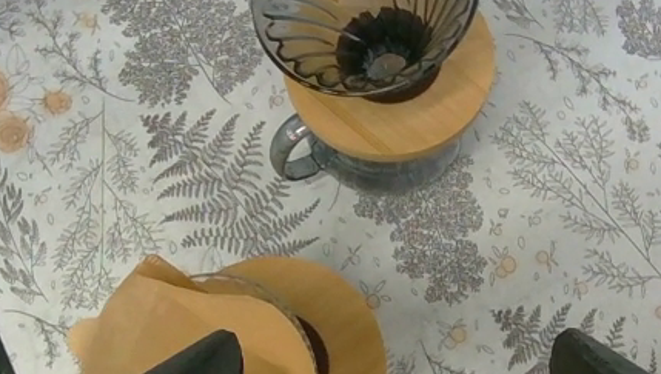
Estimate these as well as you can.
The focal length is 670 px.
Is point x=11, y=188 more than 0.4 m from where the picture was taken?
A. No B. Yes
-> B.
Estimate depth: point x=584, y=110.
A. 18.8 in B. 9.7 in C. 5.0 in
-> A.
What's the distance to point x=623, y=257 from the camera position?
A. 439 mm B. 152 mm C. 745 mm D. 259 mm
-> A.
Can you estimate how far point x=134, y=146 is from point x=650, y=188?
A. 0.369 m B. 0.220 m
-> A.
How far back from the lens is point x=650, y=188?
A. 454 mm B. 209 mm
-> A.
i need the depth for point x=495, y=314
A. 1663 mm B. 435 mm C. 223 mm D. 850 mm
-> B.
